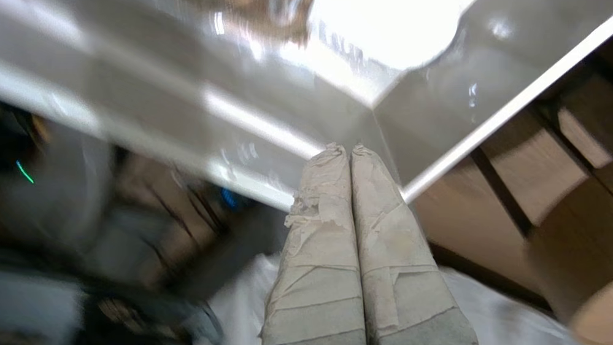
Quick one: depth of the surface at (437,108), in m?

0.409 meters

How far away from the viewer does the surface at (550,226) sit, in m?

0.682 meters

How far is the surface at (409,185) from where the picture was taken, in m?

0.397 meters

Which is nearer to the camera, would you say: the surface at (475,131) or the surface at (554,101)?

the surface at (475,131)

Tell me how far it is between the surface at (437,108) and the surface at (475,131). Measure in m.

0.061 meters

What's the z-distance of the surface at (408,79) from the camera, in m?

0.448 meters

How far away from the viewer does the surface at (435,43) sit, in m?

0.391 meters

